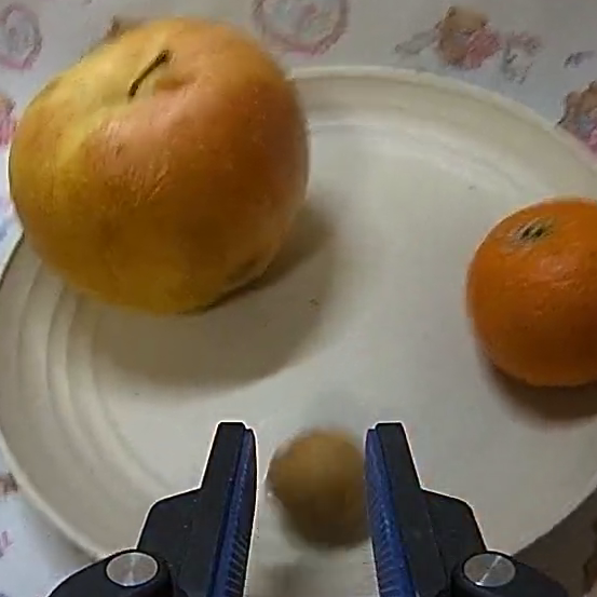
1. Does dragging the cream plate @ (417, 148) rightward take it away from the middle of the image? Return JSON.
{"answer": "yes"}
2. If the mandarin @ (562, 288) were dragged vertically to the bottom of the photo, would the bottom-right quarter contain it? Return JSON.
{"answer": "yes"}
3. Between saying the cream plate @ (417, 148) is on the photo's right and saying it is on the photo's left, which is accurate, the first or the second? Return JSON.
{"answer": "the first"}
